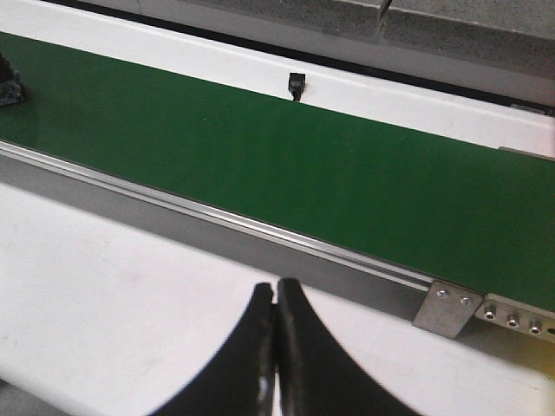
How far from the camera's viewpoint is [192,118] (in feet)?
1.327

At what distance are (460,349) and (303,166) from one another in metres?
0.189

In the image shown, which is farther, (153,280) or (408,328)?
(153,280)

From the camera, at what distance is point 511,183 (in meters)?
0.349

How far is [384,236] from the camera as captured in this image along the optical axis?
1.036 ft

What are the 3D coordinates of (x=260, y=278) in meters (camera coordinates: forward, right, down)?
(0.373, -0.013, 0.071)

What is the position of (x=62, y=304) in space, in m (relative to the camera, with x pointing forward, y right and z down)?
(0.358, -0.176, 0.089)

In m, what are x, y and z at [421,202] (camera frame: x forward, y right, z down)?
(0.337, 0.115, 0.003)

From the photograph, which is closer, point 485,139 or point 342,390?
point 342,390

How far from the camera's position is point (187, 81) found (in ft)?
1.448

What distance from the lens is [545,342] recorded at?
33.2cm

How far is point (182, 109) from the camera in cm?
41.4

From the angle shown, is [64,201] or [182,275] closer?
[182,275]

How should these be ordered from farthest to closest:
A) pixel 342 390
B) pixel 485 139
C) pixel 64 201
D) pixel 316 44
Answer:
pixel 316 44 > pixel 485 139 > pixel 64 201 > pixel 342 390

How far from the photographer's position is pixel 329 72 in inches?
22.43

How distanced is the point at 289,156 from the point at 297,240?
0.277 feet

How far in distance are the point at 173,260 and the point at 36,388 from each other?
0.137 meters

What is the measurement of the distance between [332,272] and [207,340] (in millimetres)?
112

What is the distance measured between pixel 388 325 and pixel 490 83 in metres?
0.338

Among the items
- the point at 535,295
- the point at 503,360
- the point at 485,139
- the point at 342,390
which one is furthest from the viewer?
the point at 485,139

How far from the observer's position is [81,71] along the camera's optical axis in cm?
45.7

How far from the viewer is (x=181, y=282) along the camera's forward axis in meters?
0.371
